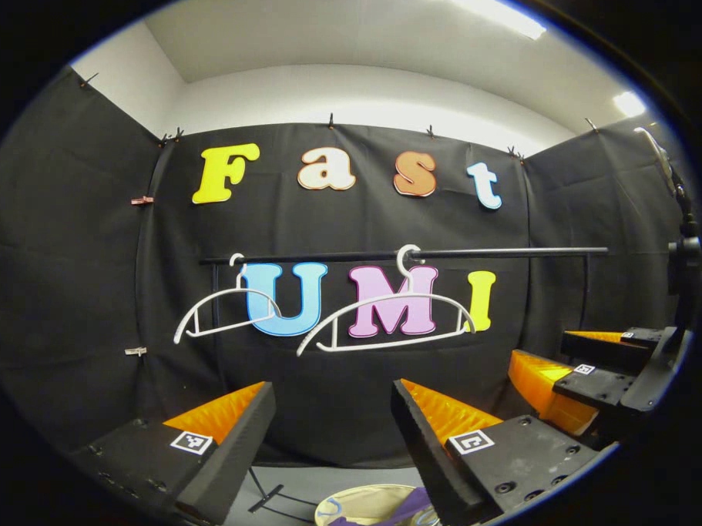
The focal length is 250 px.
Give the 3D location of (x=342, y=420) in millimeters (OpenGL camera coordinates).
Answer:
(-20, -731, -814)

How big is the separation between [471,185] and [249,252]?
104.6 cm

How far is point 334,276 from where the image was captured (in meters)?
0.885

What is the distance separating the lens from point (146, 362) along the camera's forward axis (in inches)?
29.14

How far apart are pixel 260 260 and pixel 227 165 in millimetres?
707

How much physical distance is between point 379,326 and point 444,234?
49.9cm

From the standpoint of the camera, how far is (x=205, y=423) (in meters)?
0.079

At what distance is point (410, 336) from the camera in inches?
34.61

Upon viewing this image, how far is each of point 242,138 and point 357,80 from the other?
0.829m

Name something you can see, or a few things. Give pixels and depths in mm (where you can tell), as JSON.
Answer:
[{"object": "purple clothes", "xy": [380, 520]}, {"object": "round beige laundry hamper", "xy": [353, 501]}, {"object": "black rail", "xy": [503, 253], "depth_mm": 376}]

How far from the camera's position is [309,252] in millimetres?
930

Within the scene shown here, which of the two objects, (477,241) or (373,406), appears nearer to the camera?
(373,406)

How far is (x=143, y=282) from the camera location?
786 mm

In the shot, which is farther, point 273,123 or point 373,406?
point 273,123

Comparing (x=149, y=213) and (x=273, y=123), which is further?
(x=273, y=123)

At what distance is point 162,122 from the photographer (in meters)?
0.932

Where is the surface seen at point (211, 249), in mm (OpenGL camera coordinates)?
(-562, 62, -882)

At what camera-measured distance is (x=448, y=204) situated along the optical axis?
997mm
